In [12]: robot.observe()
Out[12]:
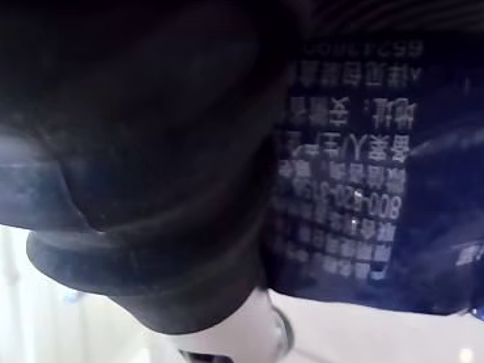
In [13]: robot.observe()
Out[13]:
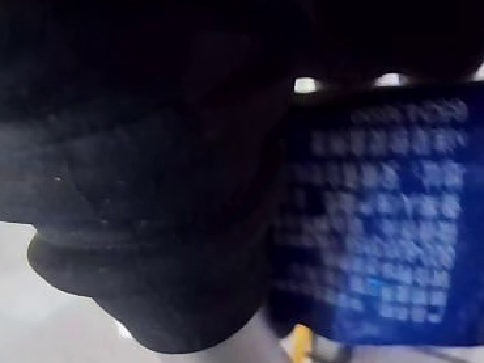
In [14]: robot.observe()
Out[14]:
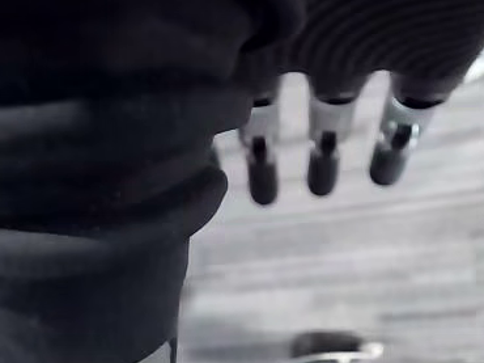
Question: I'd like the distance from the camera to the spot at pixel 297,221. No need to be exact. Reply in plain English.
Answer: I'd say 601 millimetres.

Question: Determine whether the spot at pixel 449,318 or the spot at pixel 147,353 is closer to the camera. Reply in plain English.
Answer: Going with the spot at pixel 147,353.

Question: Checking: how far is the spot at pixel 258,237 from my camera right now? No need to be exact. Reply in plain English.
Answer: I'd say 612 millimetres.

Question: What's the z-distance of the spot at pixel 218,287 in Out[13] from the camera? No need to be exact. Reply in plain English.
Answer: 69 millimetres.

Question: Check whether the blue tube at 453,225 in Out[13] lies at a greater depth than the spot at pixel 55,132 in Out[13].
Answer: Yes.

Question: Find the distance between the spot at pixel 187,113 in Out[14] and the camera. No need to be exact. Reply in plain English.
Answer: The camera is 58 millimetres from the spot at pixel 187,113 in Out[14].

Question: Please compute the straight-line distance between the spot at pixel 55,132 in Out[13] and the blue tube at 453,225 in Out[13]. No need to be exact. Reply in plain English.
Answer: They're about 73 millimetres apart.

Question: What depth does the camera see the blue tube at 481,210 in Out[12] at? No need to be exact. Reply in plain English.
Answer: The blue tube at 481,210 in Out[12] sits about 86 millimetres away.

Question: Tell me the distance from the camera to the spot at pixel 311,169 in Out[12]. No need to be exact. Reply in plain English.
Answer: The depth is 97 millimetres.

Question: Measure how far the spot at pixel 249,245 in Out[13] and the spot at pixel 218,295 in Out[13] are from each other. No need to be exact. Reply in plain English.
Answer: The distance is about 11 millimetres.

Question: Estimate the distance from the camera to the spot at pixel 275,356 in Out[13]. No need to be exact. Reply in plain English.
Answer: Estimated at 91 millimetres.

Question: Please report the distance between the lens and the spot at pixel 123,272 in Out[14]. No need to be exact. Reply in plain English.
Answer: Roughly 63 millimetres.

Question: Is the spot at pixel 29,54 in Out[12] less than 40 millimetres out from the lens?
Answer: No.

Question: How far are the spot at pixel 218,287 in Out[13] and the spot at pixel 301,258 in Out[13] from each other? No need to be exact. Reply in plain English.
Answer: Around 28 millimetres.

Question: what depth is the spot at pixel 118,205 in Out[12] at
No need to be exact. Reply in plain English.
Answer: 72 millimetres from the camera.

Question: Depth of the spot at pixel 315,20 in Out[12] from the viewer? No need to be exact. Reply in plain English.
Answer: The spot at pixel 315,20 in Out[12] sits about 90 millimetres away.

